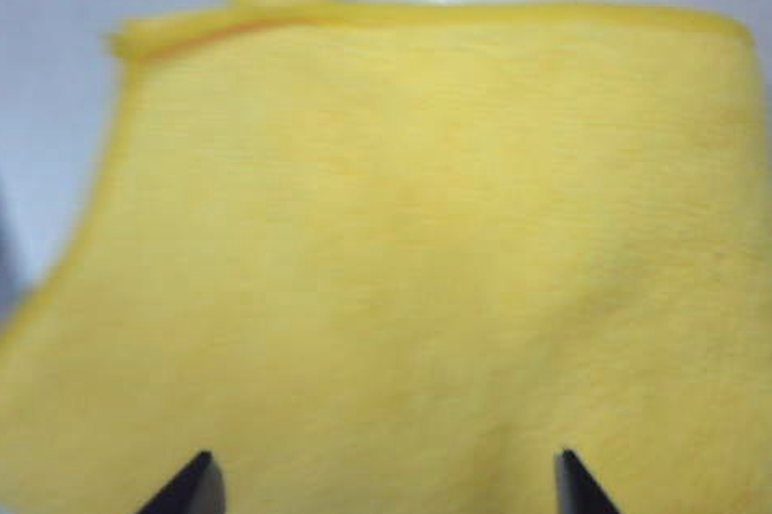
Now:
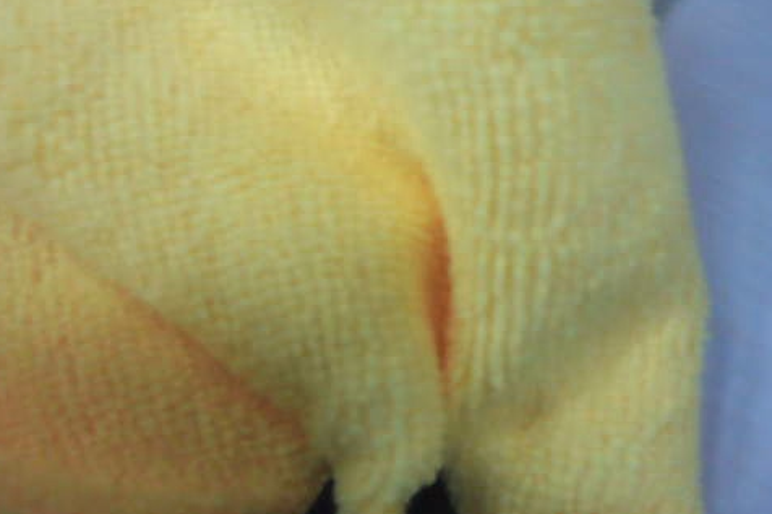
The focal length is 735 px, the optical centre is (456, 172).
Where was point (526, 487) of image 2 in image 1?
out of view
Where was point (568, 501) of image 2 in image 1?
out of view
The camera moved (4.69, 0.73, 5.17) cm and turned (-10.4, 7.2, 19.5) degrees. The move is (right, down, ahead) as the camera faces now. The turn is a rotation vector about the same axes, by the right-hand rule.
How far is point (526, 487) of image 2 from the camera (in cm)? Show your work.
Match in image 1: out of view, so can't triangulate
Depth ≈ 9.3 cm
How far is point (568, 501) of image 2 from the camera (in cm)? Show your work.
Match in image 1: out of view, so can't triangulate
Depth ≈ 9.4 cm
